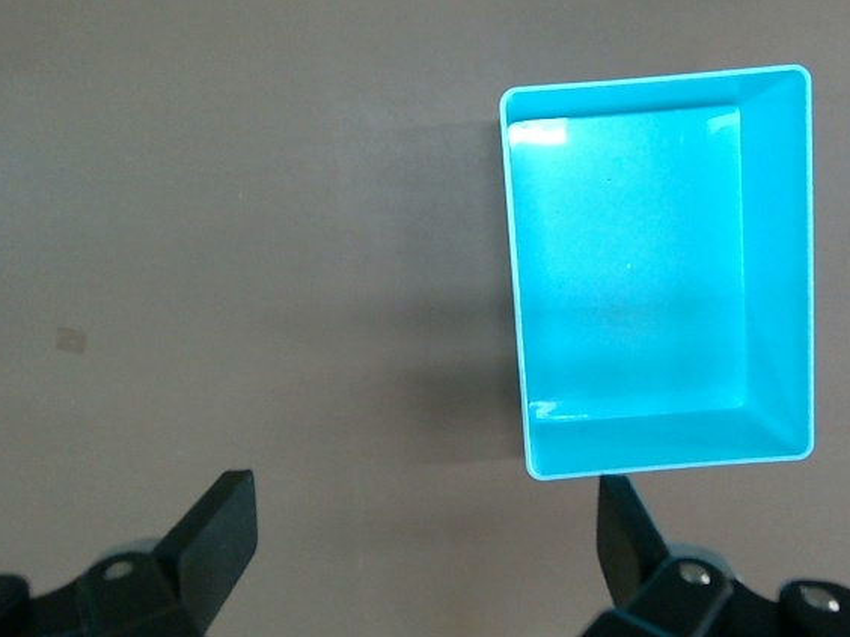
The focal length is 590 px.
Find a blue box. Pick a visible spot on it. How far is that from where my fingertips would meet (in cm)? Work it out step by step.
Where the fingertips would meet: at (432, 490), depth ≈ 16.4 cm
Blue box: at (659, 192), depth ≈ 55.5 cm
Ahead = object depth − fingertip depth = 55.5 − 16.4 = 39.1 cm
Right of the fingertips ≈ 19.0 cm
Down from the fingertips ≈ -14.2 cm
Straight-line distance = √(ahead² + right² + down²) = √(39.1² + 19.0² + (-14.2)²) = 45.7 cm
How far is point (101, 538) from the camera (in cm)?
60.0
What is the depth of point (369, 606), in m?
0.604
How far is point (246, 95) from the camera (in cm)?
55.1
